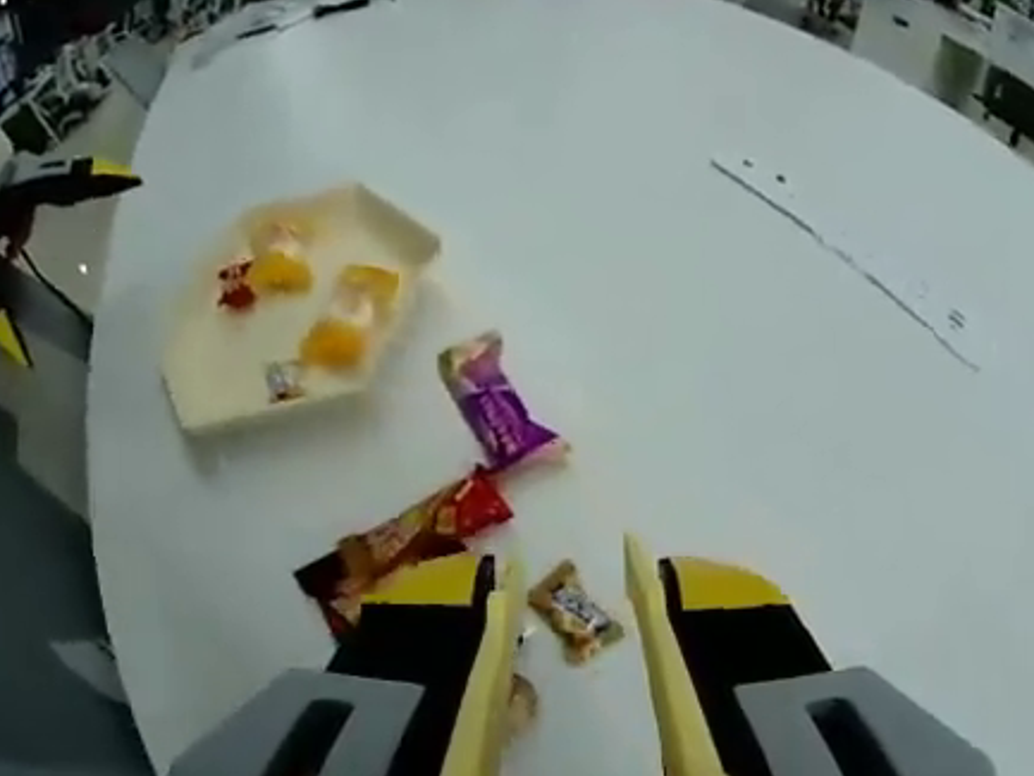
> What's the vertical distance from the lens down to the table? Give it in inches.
9.2 inches
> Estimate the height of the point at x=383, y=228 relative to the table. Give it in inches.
0.7 inches
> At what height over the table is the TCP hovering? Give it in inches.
3.9 inches
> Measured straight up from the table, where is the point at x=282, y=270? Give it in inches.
0.9 inches
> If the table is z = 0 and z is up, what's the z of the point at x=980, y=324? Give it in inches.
0.0 inches
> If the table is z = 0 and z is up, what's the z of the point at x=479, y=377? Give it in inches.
0.7 inches
